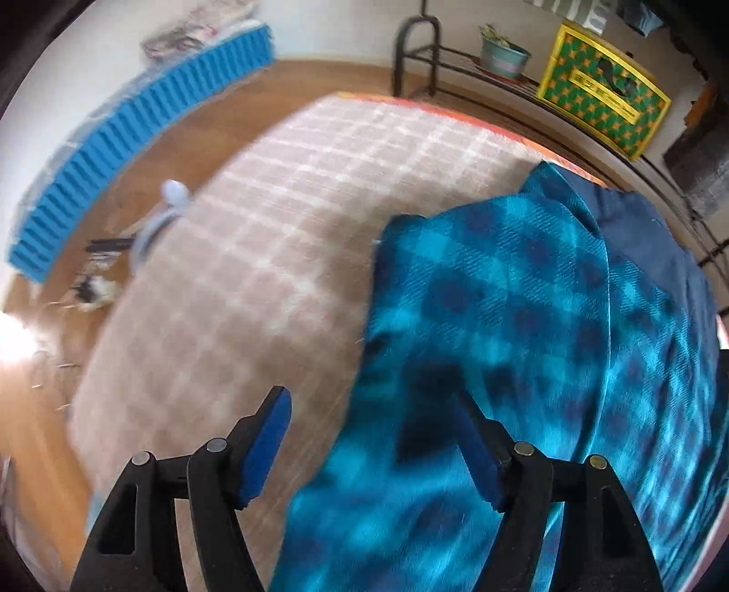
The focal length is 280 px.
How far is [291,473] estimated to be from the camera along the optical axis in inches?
6.31

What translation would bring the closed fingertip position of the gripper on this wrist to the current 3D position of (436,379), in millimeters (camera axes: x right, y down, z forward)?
(37, 0, 23)

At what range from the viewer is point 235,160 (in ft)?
0.99

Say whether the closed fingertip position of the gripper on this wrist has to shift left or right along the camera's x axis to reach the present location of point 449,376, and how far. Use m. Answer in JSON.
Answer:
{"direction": "right", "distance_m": 0.045}

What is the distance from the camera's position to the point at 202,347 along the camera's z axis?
20.2 centimetres

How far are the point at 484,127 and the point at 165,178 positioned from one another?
1.04m

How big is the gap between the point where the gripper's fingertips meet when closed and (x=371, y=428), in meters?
0.03

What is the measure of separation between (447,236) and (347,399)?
12.7 centimetres

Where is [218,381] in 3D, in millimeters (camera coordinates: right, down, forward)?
(-115, 51, 189)

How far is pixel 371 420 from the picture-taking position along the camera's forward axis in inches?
5.94

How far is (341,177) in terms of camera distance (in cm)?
26.0

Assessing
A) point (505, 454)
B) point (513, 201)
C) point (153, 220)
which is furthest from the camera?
point (153, 220)

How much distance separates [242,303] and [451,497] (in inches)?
8.04

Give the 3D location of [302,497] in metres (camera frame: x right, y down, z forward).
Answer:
(-0.038, 0.105, 0.135)

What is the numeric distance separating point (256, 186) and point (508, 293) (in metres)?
0.27

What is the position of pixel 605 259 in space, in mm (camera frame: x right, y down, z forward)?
(182, -43, 156)

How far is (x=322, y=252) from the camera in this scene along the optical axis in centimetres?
22.4

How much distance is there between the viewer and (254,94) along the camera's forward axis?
3.012 ft

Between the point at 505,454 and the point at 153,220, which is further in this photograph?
the point at 153,220

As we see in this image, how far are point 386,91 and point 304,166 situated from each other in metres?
0.95

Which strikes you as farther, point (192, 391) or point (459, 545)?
point (192, 391)

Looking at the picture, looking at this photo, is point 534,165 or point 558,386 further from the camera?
point 534,165

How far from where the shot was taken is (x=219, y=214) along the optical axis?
0.863ft

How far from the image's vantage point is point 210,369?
0.19 m

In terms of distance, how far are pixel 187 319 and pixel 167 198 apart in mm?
663

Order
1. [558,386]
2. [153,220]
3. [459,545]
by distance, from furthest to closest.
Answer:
[153,220], [558,386], [459,545]

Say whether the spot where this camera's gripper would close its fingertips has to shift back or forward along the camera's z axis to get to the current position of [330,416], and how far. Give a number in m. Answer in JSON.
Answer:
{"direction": "forward", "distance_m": 0.044}
